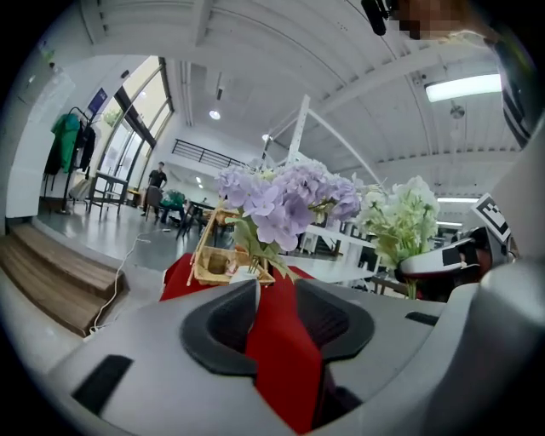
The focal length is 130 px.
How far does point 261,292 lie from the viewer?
14.32 inches

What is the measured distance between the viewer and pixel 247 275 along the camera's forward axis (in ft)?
0.636

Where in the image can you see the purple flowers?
(285, 200)

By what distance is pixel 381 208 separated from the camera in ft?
0.563

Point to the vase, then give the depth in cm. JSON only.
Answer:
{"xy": [243, 272], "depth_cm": 19.7}

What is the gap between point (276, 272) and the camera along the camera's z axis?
57.5cm

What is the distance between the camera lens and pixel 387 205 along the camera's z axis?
0.169 m
